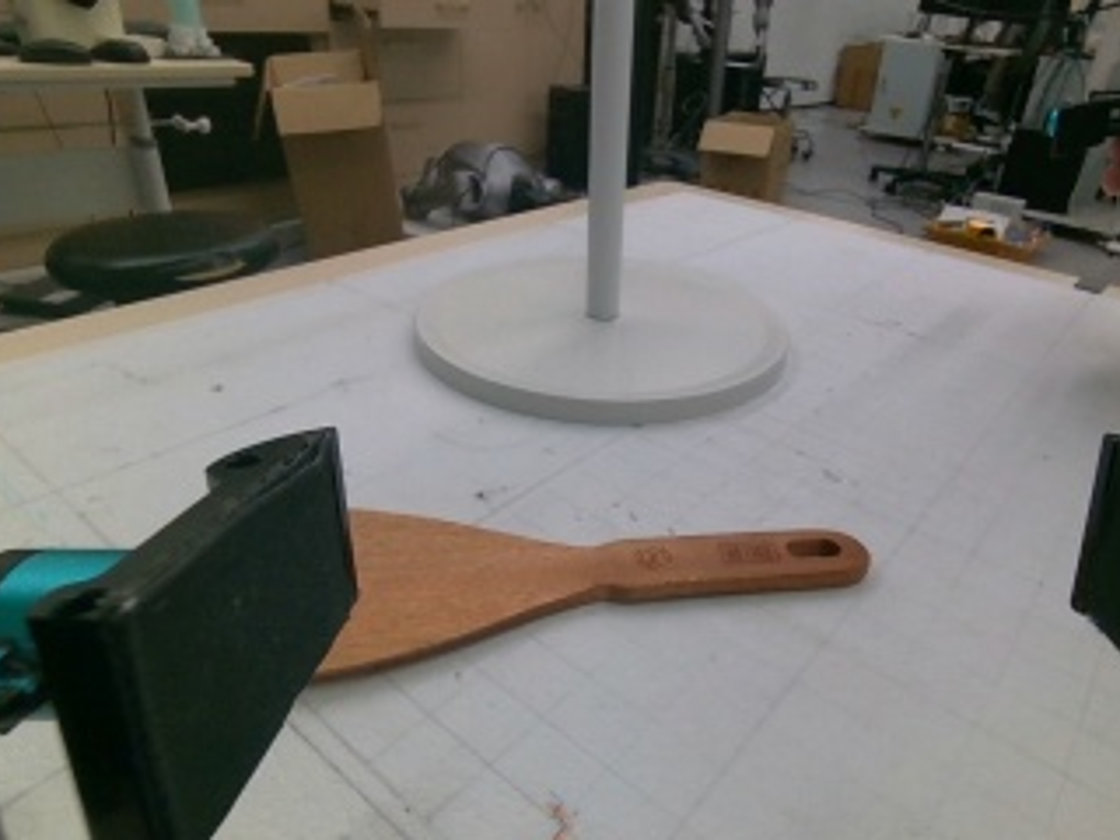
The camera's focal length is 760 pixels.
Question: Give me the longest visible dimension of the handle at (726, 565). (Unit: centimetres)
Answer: I'd put the handle at (726, 565) at 9.3 centimetres.

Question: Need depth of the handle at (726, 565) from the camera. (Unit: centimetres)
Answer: Its depth is about 25.7 centimetres.

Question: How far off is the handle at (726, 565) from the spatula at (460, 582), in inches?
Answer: Approximately 3.5 inches.

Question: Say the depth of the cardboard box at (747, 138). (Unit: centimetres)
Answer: Approximately 295.7 centimetres.

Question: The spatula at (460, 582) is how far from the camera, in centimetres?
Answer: Roughly 24.3 centimetres from the viewpoint.

